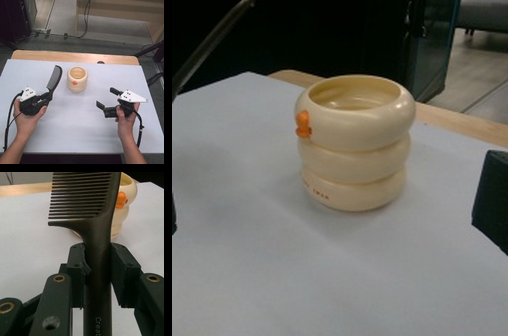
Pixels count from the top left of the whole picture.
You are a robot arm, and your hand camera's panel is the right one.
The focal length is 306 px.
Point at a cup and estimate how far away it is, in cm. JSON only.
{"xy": [356, 140], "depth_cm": 23.1}
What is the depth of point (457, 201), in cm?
28.4
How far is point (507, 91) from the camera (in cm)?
212.2
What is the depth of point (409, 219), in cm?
26.9
